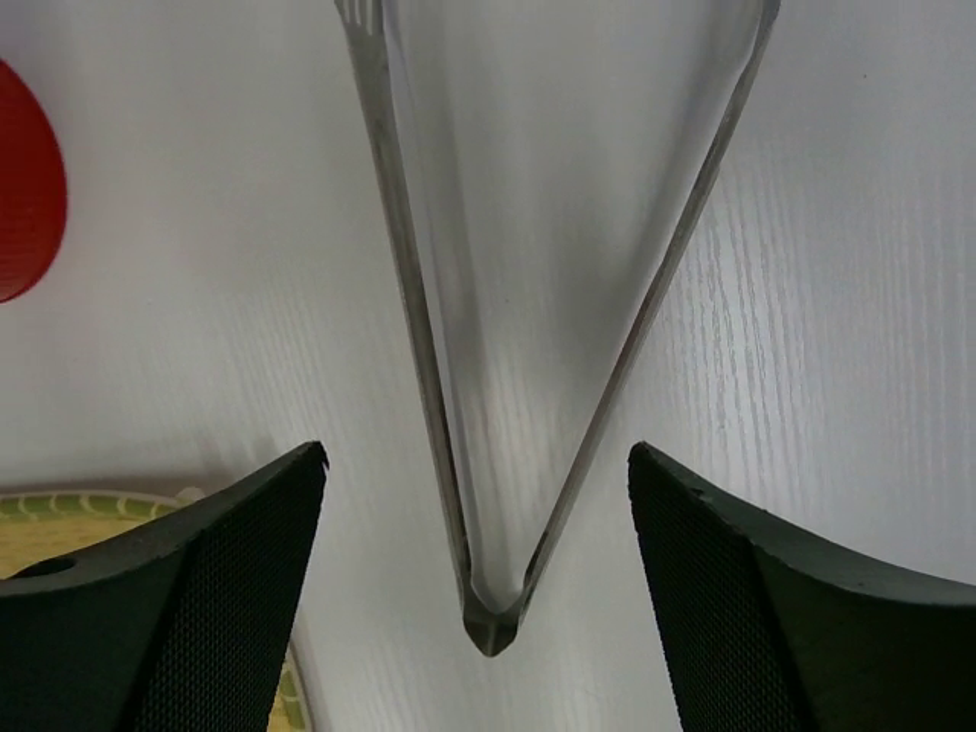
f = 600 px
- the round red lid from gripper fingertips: 19.9 centimetres
